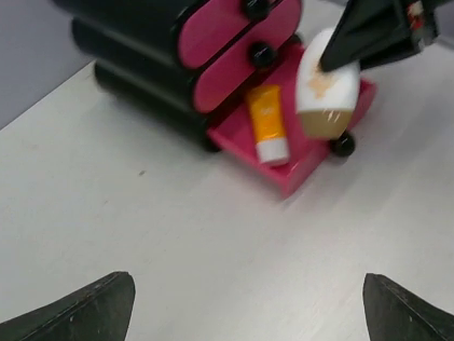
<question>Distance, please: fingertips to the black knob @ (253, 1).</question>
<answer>34.1 cm</answer>
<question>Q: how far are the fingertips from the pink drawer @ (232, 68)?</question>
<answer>35.3 cm</answer>
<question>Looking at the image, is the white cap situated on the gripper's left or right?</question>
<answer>right</answer>
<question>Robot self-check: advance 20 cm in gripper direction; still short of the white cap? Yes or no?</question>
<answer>yes</answer>
